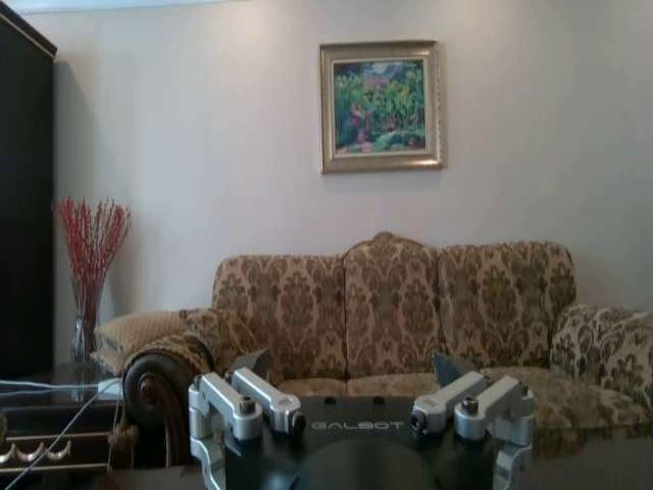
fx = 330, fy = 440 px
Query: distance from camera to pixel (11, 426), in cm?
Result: About 126 centimeters.
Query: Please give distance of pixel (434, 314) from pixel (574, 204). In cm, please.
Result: About 120 centimeters.
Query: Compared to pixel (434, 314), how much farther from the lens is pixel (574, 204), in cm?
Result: About 34 centimeters.
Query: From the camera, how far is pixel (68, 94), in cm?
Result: About 224 centimeters.
